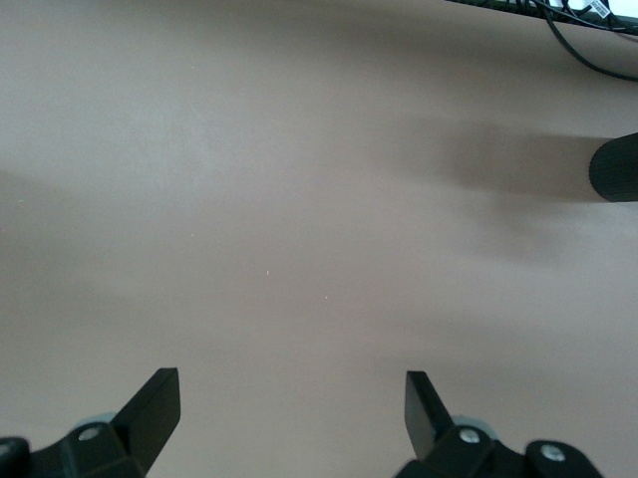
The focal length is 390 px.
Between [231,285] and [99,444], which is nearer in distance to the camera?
[99,444]

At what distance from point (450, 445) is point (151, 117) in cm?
62.1

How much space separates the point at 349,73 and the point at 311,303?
0.355 m

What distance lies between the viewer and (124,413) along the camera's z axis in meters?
0.116

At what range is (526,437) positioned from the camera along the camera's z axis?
0.609m

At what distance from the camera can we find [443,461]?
9.5 cm

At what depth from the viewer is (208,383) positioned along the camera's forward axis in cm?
61.7

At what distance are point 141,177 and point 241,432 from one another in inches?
17.21

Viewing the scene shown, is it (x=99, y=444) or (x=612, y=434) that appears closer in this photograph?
(x=99, y=444)

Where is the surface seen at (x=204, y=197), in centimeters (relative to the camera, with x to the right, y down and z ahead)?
(-18.0, -6.6, 59.6)

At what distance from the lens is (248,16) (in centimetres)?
57.5

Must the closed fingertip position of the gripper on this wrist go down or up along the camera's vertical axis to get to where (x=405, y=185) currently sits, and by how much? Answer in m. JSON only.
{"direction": "up", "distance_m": 0.143}

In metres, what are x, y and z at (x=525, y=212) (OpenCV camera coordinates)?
(0.311, -0.043, 0.584)

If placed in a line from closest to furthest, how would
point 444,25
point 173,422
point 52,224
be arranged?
1. point 173,422
2. point 444,25
3. point 52,224

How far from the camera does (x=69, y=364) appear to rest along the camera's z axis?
621 millimetres

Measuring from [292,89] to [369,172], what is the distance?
0.171 meters

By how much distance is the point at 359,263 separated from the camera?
596 mm

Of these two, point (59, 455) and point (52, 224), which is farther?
point (52, 224)

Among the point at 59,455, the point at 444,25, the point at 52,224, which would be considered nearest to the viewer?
the point at 59,455

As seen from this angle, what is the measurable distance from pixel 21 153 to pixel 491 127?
2.386 ft

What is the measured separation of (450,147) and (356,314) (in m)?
0.291

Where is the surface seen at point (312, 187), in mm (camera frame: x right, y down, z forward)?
(-14, -81, 590)

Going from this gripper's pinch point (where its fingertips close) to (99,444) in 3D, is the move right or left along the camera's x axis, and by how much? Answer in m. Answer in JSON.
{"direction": "left", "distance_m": 0.048}

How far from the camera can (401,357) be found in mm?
605

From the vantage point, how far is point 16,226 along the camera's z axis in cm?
60.7

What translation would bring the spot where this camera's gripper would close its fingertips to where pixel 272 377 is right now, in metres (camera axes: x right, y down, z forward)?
(-0.067, 0.159, 0.450)

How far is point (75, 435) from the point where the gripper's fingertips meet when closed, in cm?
8.2
